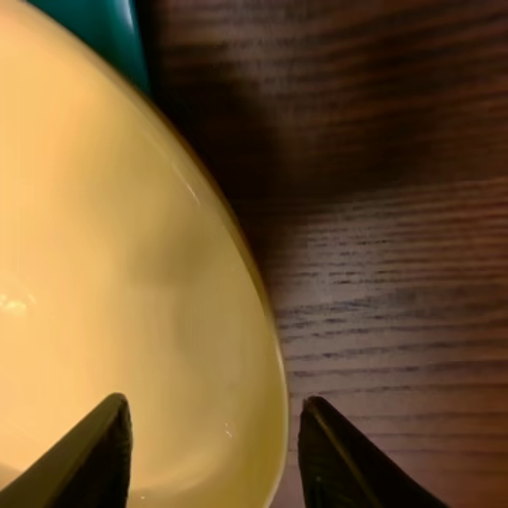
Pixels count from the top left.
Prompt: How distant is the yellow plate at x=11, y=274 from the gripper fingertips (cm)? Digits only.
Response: 8.6

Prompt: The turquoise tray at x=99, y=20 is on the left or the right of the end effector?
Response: left

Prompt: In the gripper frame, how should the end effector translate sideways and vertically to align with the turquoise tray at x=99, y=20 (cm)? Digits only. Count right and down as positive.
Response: -2.6, -7.6

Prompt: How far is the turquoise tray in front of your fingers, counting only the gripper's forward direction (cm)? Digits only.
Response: 4.4

